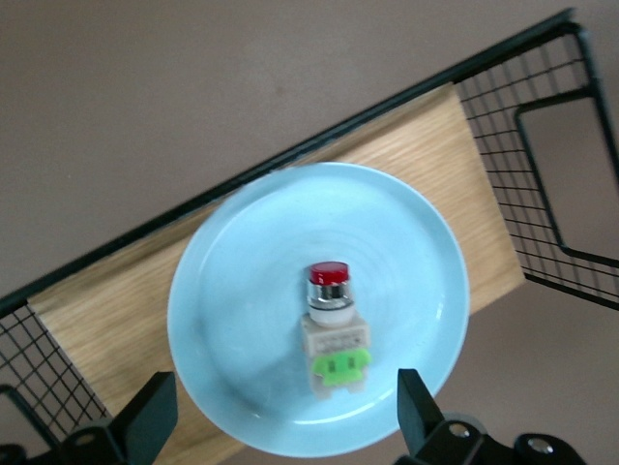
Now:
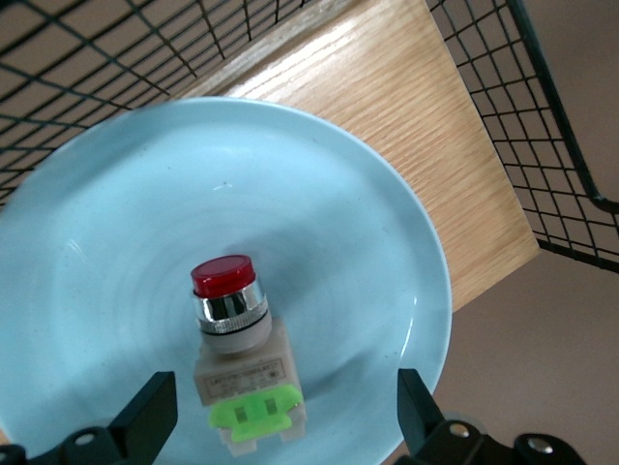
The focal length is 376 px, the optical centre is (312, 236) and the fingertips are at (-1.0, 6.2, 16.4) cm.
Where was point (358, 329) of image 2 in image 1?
[402, 323]
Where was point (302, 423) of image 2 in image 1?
[365, 381]
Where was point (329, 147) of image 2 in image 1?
[399, 198]
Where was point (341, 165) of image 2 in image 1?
[405, 210]
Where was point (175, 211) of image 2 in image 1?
[296, 229]
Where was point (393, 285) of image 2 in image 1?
[428, 294]
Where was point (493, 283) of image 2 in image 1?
[493, 299]
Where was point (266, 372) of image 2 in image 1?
[353, 338]
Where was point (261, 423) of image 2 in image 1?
[343, 375]
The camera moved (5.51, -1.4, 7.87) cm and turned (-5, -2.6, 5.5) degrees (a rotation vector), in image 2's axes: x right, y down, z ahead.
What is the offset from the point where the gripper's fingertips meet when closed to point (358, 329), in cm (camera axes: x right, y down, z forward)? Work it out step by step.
In image 1: (402, 323)
Lens distortion: small
Corrected for the turn = (402, 323) rotated by (5, 2.6, -5.5) degrees = (425, 280)
Shift in x = 425 - 358 = 67 px
Pixels from centre = 425 - 312 = 113 px
Depth = (focal length * move right - pixels from centre * move ahead) / shift = (376 * 5.51 - 113 * 7.87) / 67 = (2071.76 - 889.31) / 67 = 1182.45 / 67 = 17.6 cm
Right of the camera = (x - centre x) * depth / focal length = (358 - 312) * 17.6 / 376 = 2.2 cm
Down from the camera = (y - centre y) * depth / focal length = (329 - 236) * 17.6 / 376 = 4.4 cm
From the fingertips = (right, down, depth) - fingertips = (2.2, 4.4, 17.6) - (-1.0, 6.2, 16.4) = (3.2, -1.8, 1.2) cm
Between the fingers? maybe
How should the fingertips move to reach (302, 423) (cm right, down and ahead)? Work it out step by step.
In image 1: (365, 381)
Lens distortion: small
Corrected for the turn = (365, 381) rotated by (5, 2.6, -5.5) degrees = (393, 339)
Shift in x = 393 - 302 = 91 px
Pixels from centre = 393 - 312 = 81 px
Depth = (focal length * move right - pixels from centre * move ahead) / shift = (376 * 5.51 - 81 * 7.87) / 91 = (2071.76 - 637.47) / 91 = 1434.29 / 91 = 15.8 cm
Right of the camera = (x - centre x) * depth / focal length = (302 - 312) * 15.8 / 376 = -0.4 cm
Down from the camera = (y - centre y) * depth / focal length = (423 - 236) * 15.8 / 376 = 7.9 cm
From the fingertips = (right, down, depth) - fingertips = (-0.4, 7.9, 15.8) - (-1.0, 6.2, 16.4) = (0.6, 1.7, -0.6) cm
Between the fingers? maybe
